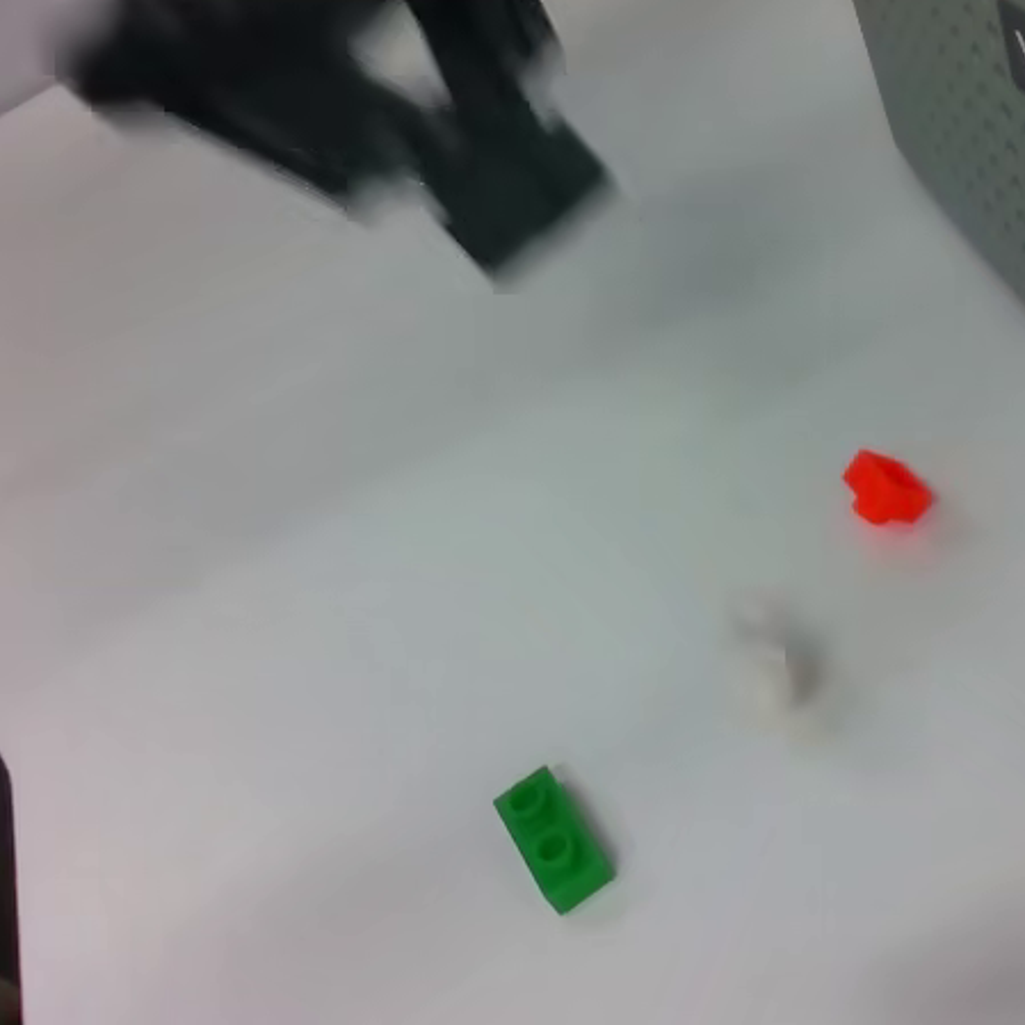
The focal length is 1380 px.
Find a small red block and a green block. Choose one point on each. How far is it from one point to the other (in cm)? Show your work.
Small red block: at (884, 487), depth ≈ 34.4 cm
Green block: at (571, 866), depth ≈ 31.5 cm
Gap in the image plane ≈ 11.5 cm
Depth gap = 34.4 − 31.5 = 2.9 cm
Straight-line distance = √(gap in the image plane² + depth gap²) = √(11.5² + 2.9²) = 11.9 cm
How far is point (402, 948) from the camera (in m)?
0.328
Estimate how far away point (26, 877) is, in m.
0.386
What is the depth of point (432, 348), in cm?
46.7
